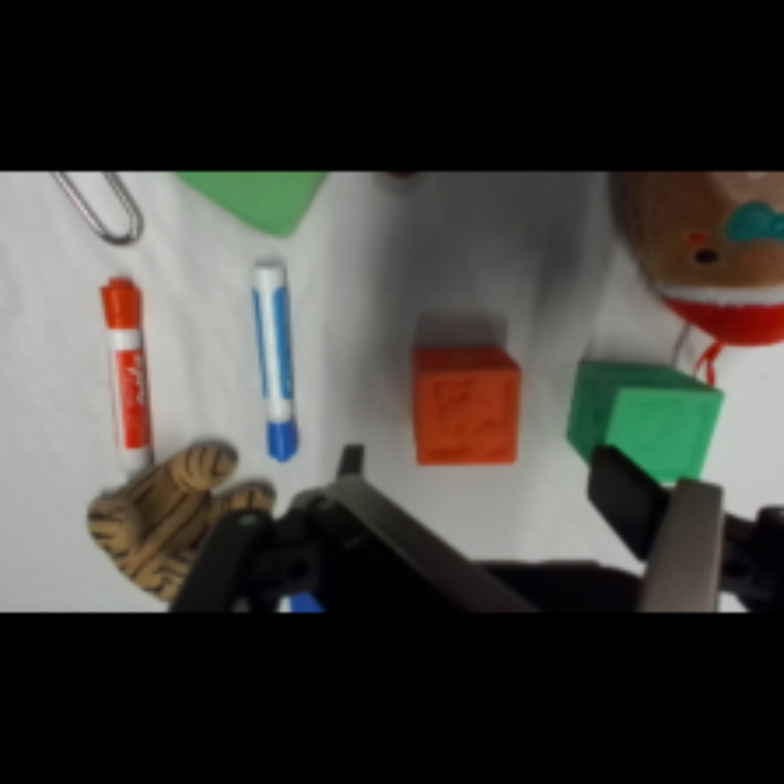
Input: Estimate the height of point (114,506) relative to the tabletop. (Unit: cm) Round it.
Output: 7 cm.
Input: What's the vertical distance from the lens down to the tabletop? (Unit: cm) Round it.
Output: 27 cm.
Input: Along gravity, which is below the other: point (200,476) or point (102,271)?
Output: Point (102,271).
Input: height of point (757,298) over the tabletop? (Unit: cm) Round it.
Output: 6 cm.
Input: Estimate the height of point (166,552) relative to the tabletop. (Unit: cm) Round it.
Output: 5 cm.
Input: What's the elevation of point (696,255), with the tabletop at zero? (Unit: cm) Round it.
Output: 6 cm.
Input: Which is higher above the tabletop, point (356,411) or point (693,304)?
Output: Point (693,304).
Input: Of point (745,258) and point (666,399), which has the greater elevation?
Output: Point (745,258).
